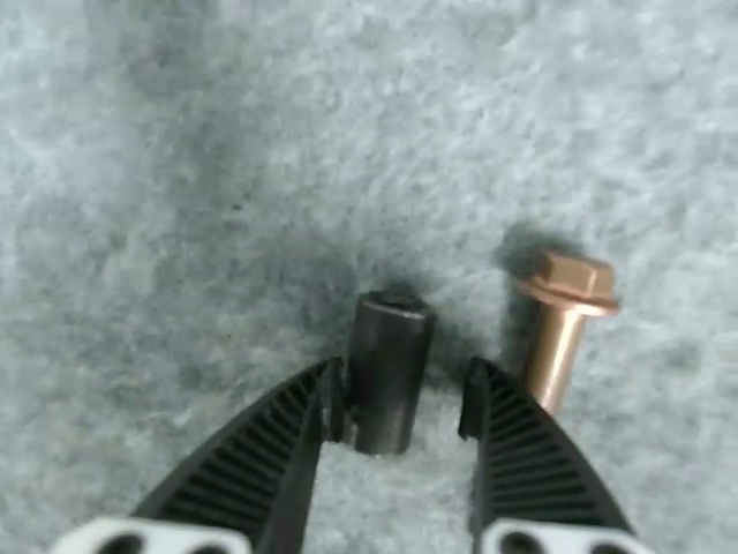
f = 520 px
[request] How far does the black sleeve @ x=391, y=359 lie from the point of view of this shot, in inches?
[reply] roughly 4in
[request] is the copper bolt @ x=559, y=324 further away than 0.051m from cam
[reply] yes
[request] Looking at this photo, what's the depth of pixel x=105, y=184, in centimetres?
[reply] roughly 14cm
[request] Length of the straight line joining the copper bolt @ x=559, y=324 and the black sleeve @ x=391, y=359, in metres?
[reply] roughly 0.04m
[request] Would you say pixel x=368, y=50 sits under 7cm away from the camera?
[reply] no
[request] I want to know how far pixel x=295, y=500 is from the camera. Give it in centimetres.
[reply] roughly 9cm
